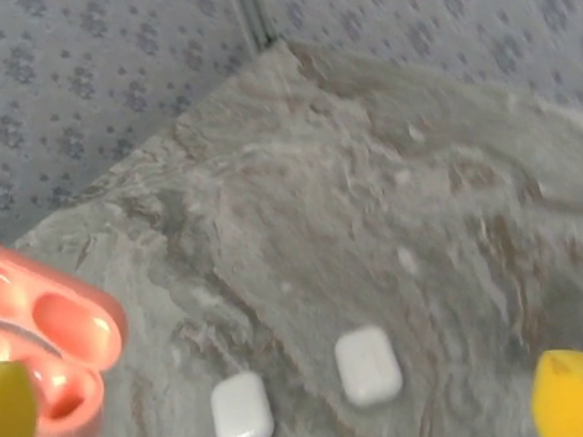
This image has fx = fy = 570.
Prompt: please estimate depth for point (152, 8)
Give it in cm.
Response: 79.1cm

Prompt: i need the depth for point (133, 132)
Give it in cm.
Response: 84.7cm

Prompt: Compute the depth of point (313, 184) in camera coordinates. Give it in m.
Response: 0.626m

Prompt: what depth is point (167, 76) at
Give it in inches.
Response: 33.5in

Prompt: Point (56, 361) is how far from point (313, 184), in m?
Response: 0.483m

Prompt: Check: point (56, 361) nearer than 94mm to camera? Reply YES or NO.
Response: NO

